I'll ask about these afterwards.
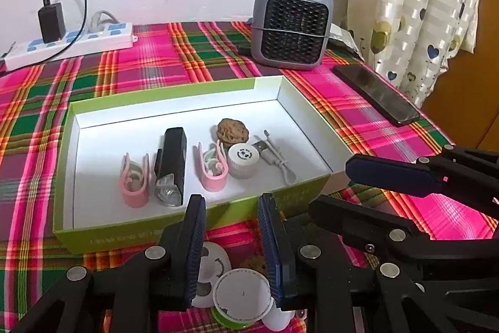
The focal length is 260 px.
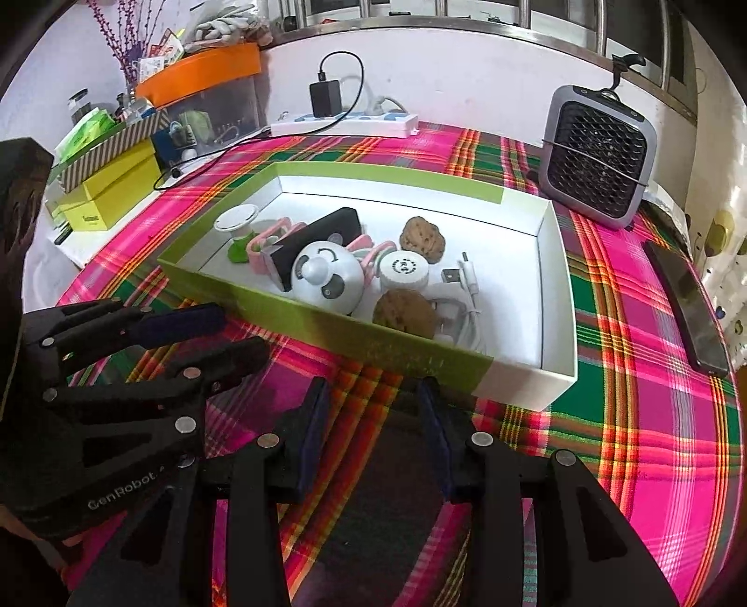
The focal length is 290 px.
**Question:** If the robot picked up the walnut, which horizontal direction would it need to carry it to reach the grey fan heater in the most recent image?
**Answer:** right

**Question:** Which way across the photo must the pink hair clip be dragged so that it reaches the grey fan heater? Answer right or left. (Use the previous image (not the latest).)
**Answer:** right

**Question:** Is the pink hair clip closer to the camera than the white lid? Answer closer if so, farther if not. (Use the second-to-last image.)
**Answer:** farther

